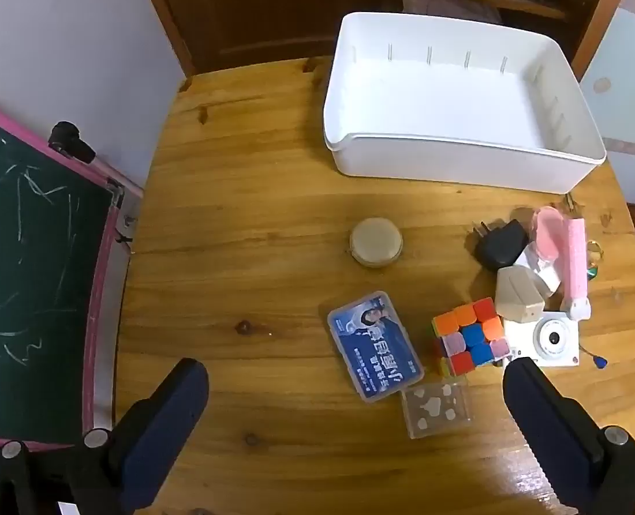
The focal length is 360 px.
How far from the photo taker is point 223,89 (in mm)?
485

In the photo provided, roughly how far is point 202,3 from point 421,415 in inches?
55.11

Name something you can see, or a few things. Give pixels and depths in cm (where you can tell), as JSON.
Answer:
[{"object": "round beige case", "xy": [377, 242], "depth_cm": 34.5}, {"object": "small clear box", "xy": [436, 409]}, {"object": "blue card case", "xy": [374, 346], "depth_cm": 29.1}]

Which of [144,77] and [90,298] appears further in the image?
[144,77]

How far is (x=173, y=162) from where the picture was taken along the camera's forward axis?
1.454 feet

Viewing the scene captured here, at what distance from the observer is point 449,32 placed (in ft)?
1.288

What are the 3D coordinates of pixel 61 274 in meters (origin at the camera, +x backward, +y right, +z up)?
(-0.479, -0.429, -0.027)

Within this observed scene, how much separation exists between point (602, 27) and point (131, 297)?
0.880 m

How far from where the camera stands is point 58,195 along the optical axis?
481 millimetres

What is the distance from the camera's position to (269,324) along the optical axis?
344 mm

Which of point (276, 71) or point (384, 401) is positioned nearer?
point (384, 401)

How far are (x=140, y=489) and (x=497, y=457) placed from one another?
0.320 m

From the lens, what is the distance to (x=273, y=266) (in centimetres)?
36.7

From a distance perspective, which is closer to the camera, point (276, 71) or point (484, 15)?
point (276, 71)

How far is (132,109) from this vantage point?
1.021 meters

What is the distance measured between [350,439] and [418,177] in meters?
0.278

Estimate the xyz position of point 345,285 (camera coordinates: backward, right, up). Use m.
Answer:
(-0.349, 0.027, -0.028)

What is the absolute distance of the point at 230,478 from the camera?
0.292m
